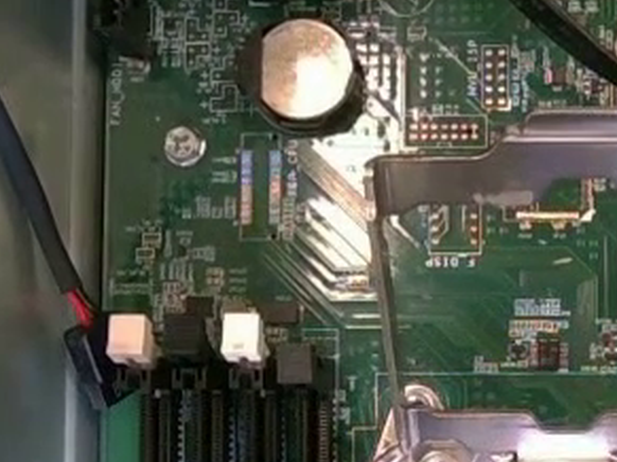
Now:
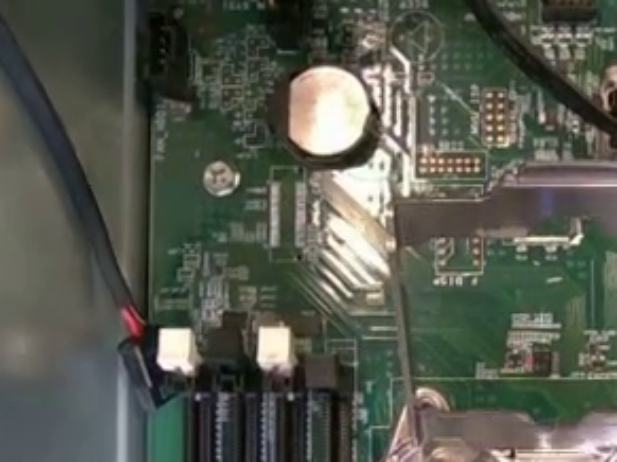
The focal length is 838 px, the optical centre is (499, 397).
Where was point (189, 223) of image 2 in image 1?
[149, 197]
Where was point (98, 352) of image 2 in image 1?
[41, 344]
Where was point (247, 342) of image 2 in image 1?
[211, 330]
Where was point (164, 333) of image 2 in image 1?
[115, 320]
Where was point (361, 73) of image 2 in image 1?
[344, 27]
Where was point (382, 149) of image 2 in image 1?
[368, 113]
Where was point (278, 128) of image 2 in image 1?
[250, 89]
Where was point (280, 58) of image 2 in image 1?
[253, 11]
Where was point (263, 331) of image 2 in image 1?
[229, 317]
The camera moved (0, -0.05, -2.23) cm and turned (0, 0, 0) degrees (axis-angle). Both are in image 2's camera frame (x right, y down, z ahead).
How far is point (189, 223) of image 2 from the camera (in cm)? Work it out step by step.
In image 1: (149, 197)
Lens distortion: small
Without the rotation = (149, 197) rotated by (0, 0, 0) degrees = (149, 197)
Parallax in x = 149 − 189 = -40 px
Pixels from centre = 149 − 499 = -350 px
Depth = (focal length × move right − pixels from centre × move ahead) / parallax = (838 × 0 − (-350) × (-2.23)) / (-40) = (0 − 780.5) / (-40) = -780.5 / (-40) = 19.5 cm
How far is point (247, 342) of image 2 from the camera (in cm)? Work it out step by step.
In image 1: (211, 330)
Lens distortion: small
Without the rotation = (211, 330) rotated by (0, 0, 0) degrees = (211, 330)
Parallax in x = 211 − 247 = -36 px
Pixels from centre = 211 − 499 = -288 px
Depth = (focal length × move right − pixels from centre × move ahead) / parallax = (838 × 0 − (-288) × (-2.23)) / (-36) = (0 − 642.24) / (-36) = -642.24 / (-36) = 17.8 cm
